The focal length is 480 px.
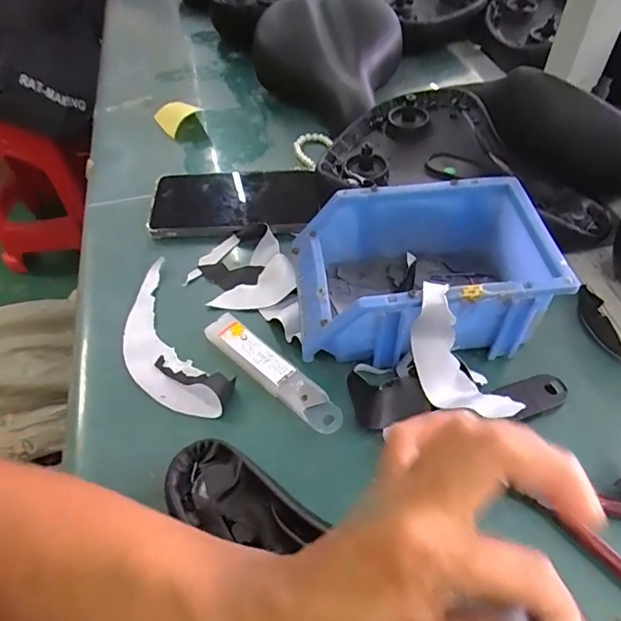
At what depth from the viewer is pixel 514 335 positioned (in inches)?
13.42

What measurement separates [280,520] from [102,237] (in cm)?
33.3

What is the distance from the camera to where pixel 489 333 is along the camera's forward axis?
0.35 metres

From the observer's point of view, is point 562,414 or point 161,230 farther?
point 161,230

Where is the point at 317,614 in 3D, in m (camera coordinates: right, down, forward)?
(0.002, 0.100, 0.160)

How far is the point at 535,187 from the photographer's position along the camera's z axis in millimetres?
434

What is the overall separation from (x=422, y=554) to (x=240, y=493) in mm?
137

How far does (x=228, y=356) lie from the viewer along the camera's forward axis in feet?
1.19

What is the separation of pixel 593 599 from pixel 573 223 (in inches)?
10.83

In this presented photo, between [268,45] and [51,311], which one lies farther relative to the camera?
[51,311]

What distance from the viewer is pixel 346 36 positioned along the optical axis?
676 millimetres

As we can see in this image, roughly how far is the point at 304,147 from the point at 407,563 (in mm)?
491

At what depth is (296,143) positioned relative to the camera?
0.56 metres

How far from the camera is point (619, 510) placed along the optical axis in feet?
0.93

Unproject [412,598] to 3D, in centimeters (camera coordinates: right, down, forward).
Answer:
(3.3, 9.2, 15.4)

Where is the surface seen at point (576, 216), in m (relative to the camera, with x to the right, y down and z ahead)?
(0.223, -0.079, 0.407)

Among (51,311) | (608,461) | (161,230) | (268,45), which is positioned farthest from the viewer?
(51,311)

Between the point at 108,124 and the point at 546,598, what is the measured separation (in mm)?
724

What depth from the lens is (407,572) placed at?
0.15 meters

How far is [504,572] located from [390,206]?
284mm

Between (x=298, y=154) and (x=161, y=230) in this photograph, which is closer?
(x=161, y=230)

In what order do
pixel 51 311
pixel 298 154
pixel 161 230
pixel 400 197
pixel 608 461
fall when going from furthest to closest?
pixel 51 311 > pixel 298 154 > pixel 161 230 > pixel 400 197 > pixel 608 461

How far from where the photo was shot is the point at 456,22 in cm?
72.4
